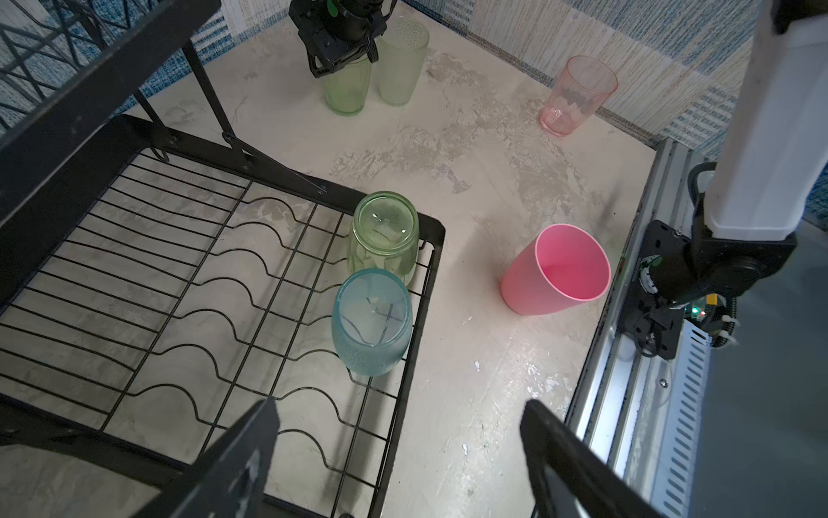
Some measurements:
depth of the solid pink cup at pixel column 559, row 274
(Unit: meters) about 0.351 m
teleop check: sideways distance from claw to the solid pink cup at pixel column 559, row 274? (Unit: meters) 0.200 m right
If I wanted my jaws lined up with the rack at pixel column 174, row 274, how far would I slide sideways? (Unit: meters) 0.247 m left
How far does the arm still need to advance before the fingertips are even with the rack at pixel column 174, row 274? (Unit: meters) about 0.221 m
